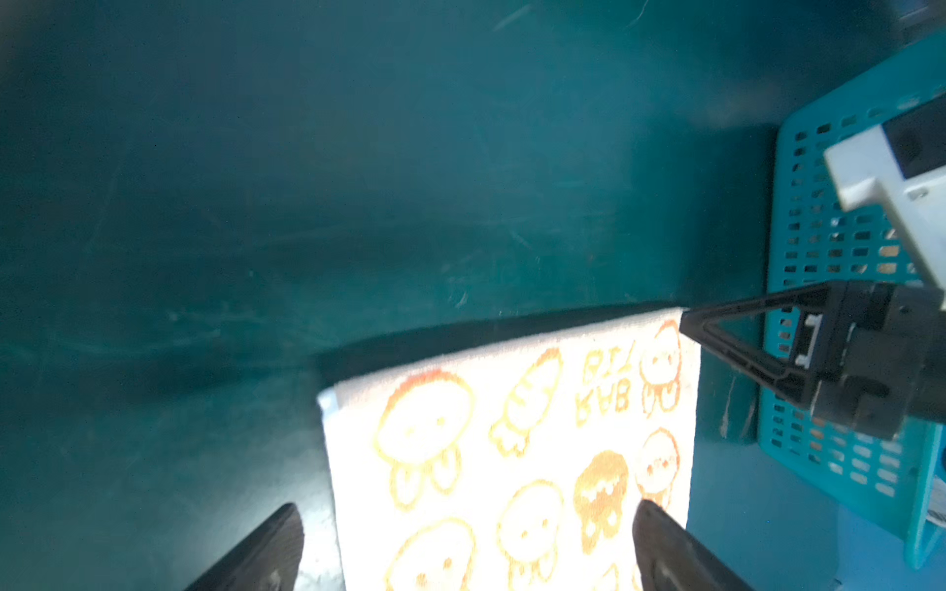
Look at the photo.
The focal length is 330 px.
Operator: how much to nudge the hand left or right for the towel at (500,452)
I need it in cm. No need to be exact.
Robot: 2 to the right
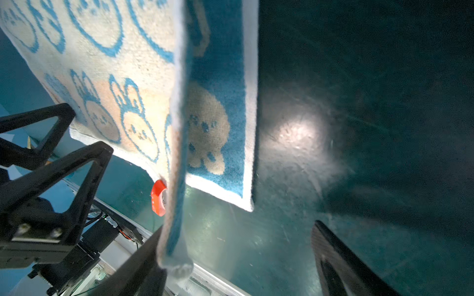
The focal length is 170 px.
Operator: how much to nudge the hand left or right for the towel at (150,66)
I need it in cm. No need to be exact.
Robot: 5 to the left
